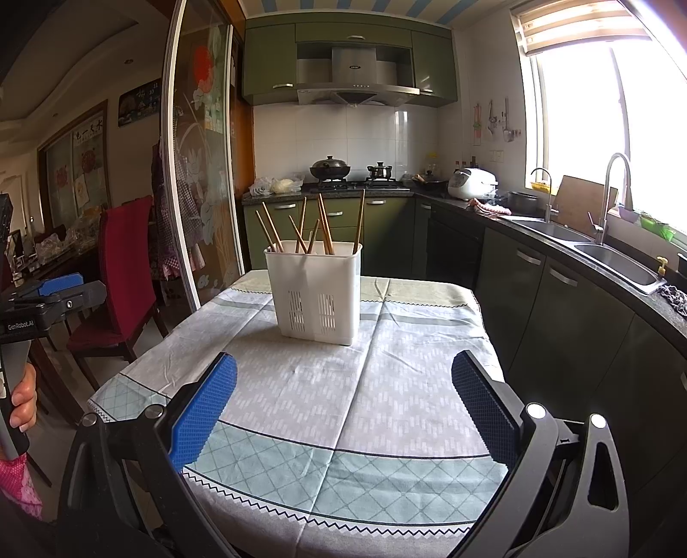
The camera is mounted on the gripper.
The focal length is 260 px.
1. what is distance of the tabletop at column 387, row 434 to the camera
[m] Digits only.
0.270
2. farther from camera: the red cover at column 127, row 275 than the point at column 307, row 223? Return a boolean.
False
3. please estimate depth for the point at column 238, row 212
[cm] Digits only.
173.6
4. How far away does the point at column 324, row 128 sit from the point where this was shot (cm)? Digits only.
205.3
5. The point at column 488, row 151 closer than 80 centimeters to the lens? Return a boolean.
False
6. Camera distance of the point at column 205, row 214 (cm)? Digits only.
115.8
